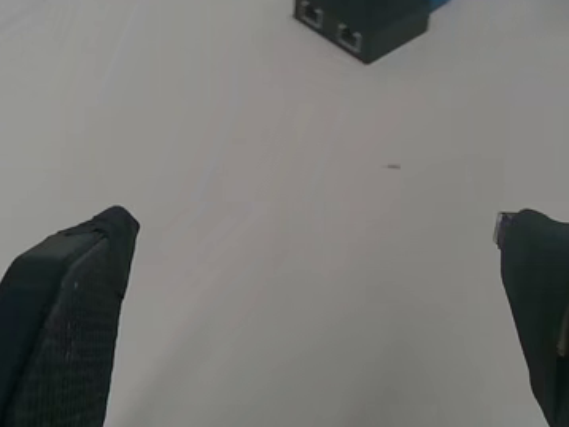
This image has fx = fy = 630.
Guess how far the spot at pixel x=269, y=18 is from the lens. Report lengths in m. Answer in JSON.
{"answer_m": 0.324}

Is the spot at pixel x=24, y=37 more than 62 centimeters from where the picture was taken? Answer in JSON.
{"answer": false}

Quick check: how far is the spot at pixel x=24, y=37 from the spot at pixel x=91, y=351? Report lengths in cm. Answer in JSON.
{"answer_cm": 29.3}

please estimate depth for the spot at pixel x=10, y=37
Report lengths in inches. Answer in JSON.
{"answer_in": 12.9}

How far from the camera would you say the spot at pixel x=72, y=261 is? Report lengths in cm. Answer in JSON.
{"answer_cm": 7.6}

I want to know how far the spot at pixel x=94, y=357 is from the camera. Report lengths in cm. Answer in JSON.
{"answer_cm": 8.2}

